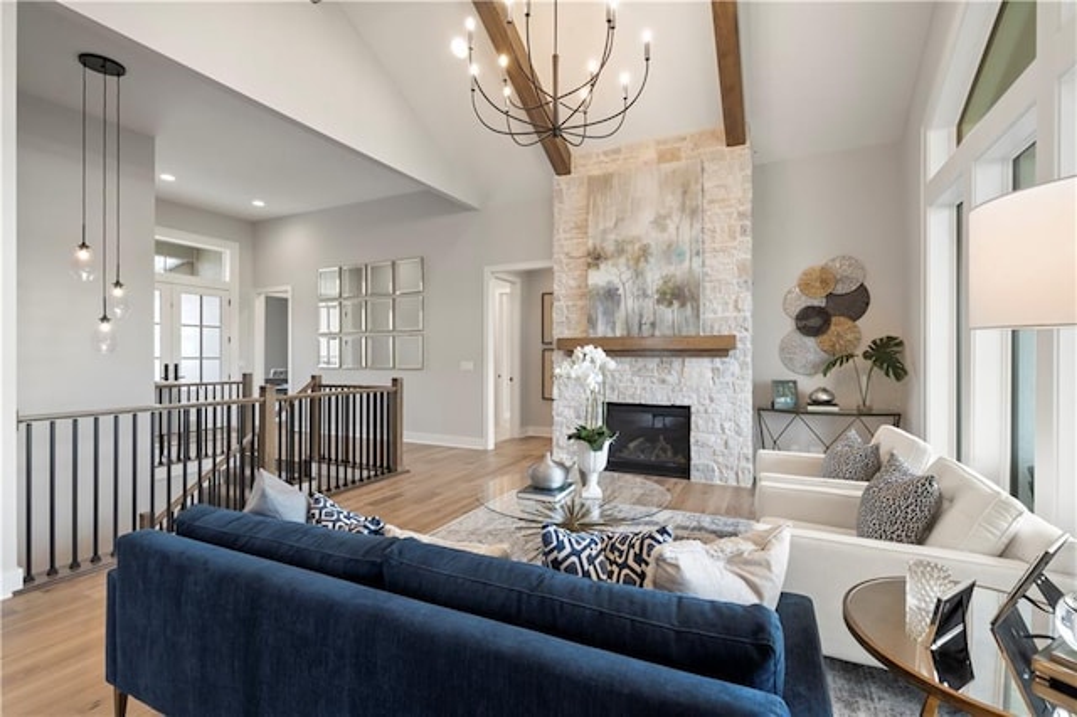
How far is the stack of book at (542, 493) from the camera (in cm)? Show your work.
Edge pixels: (516, 493), (574, 490)
Real span ≈ 32.1 cm
Span in pixels = √((574 − 516)² + (493 − 490)²) = 58 px
Focal length ≈ 520 px
Depth = focal length × real span / span in pixels = 520 × 32.1 / 58 = 287.8 cm
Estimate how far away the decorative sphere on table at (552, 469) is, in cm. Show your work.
Edge pixels: (528, 472), (570, 472)
Real span ≈ 23.6 cm
Span in pixels = 570 − 528 = 42 px
Depth = focal length × real span / span in pixels = 520 × 23.6 / 42 = 292.2 cm
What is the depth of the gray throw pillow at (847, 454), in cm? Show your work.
Edge pixels: (823, 462), (880, 462)
Real span ≈ 32.6 cm
Span in pixels = 880 − 823 = 57 px
Depth = focal length × real span / span in pixels = 520 × 32.6 / 57 = 297.4 cm
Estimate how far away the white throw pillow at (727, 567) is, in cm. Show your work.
Edge pixels: (654, 550), (787, 570)
Real span ≈ 32.1 cm
Span in pixels = √((787 − 654)² + (570 − 550)²) = 134 px
Depth = focal length × real span / span in pixels = 520 × 32.1 / 134 = 124.6 cm
